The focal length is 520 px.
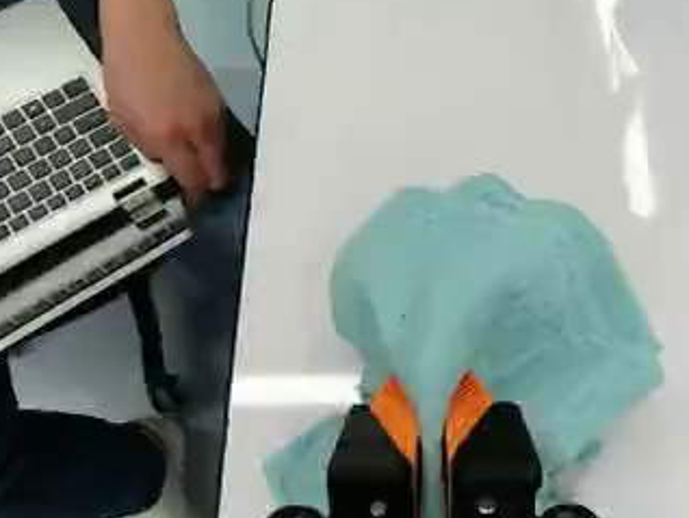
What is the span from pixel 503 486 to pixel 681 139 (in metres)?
0.267

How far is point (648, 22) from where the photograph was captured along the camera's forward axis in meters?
0.329

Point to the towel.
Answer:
[505, 280]

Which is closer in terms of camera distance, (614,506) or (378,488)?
(378,488)

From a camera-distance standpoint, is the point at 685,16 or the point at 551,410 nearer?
the point at 551,410

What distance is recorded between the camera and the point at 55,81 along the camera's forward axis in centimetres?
53.2

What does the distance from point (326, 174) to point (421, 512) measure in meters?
0.213

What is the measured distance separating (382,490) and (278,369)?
0.148 meters

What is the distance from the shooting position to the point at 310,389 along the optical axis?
25.5 centimetres

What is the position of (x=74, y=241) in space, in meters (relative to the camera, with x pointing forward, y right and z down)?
(0.501, -0.234, -0.013)

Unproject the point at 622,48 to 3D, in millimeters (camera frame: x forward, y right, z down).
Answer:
(322, 180, -137)

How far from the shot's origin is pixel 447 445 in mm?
132

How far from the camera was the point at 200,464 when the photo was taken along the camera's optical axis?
993 mm

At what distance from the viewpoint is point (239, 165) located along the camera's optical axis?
51.4 centimetres

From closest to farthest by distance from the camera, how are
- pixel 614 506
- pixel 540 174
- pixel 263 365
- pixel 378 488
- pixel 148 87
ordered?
pixel 378 488
pixel 614 506
pixel 263 365
pixel 540 174
pixel 148 87

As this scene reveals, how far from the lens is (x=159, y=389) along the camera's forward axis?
3.342 ft

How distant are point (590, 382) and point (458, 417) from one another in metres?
0.077

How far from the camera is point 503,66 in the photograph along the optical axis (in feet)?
1.076
